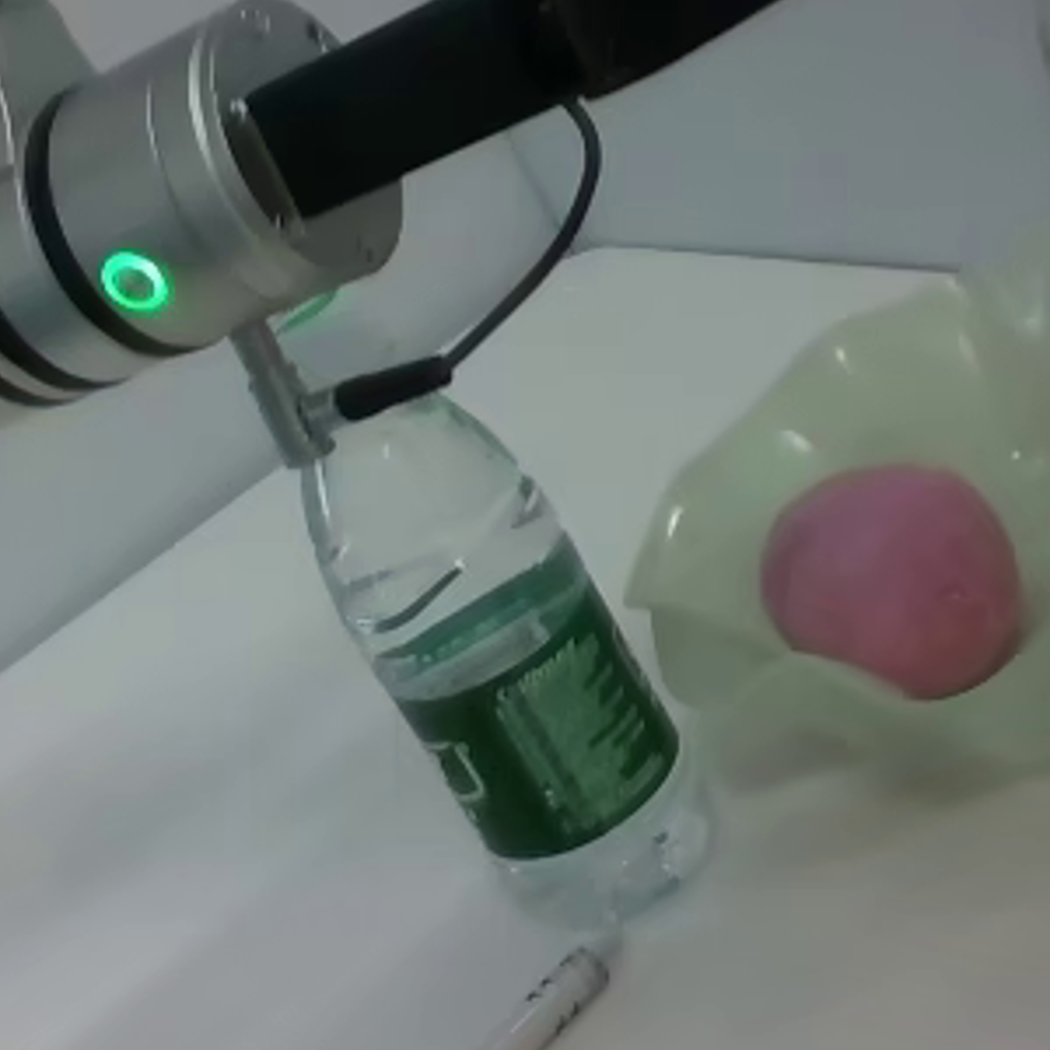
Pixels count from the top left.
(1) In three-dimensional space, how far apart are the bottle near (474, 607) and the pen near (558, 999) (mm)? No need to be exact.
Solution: Approximately 99 millimeters.
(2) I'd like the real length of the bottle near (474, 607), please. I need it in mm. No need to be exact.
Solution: Approximately 145 millimeters.
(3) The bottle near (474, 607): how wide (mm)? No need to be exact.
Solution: Approximately 57 millimeters.
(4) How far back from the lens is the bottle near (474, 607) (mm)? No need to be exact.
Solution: Approximately 508 millimeters.
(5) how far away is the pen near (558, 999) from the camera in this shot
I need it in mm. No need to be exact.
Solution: Approximately 519 millimeters.
